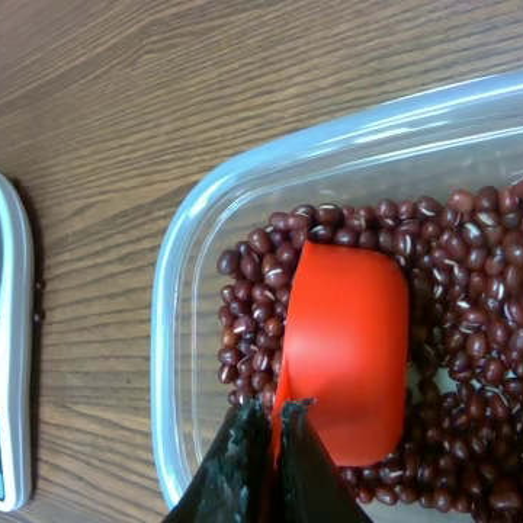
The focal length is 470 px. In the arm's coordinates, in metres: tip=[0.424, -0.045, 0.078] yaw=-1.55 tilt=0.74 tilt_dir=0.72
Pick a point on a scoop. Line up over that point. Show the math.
Scoop: at (345, 356)
Spot straight below the gripper: (334, 410)
Offset right in the picture ≈ 0.003 m
Offset up in the picture ≈ 0.014 m
Picture right, in the arm's axes = (cos(yaw), sin(yaw)) = (cos(-1.55), sin(-1.55)) = (0.021, -1.000)
Picture up, in the arm's axes = (-sin(yaw), cos(yaw)) = (1.000, 0.021)
Move = offset right × picture right + offset up × picture up = 0.003 × (0.021, -1.000) + 0.014 × (1.000, 0.021) = (0.014, -0.003) m
New position = tip + move = (0.424, -0.045) + (0.014, -0.003) = (0.438, -0.048) m
Distance to move = √(0.014² + (-0.003)²) = 0.014 m
Lined up already (within 0.02 m)? 0.014 < 0.02, so yes
